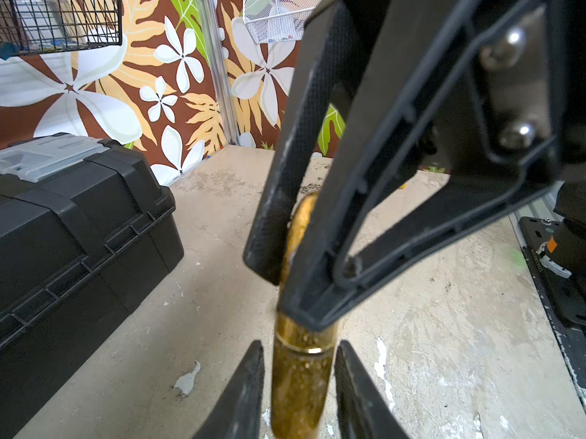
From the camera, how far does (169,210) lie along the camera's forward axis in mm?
343

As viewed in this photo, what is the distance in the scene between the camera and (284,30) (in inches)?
20.51

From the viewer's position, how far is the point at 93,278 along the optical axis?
10.90 inches

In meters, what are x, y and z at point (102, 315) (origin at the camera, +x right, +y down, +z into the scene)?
(-0.224, 0.105, 0.300)

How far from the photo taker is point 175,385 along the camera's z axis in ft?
0.894

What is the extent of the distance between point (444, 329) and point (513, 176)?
0.299 m

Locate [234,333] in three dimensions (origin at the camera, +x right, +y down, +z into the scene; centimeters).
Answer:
(-7.2, 13.3, 31.2)

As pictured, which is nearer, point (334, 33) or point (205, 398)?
point (334, 33)

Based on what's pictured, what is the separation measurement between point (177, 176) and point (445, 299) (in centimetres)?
66.0

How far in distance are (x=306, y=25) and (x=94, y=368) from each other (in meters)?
0.382

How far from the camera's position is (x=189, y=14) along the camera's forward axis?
0.612 metres

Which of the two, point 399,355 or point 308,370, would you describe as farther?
point 399,355

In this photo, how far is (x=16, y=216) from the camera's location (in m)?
0.221

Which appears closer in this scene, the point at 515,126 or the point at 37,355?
the point at 515,126

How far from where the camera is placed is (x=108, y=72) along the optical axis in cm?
47.9

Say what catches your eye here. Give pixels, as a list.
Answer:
- bright seam ring (304, 348)

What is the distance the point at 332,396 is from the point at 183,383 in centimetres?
16.0

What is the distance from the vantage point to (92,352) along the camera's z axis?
30.2 centimetres
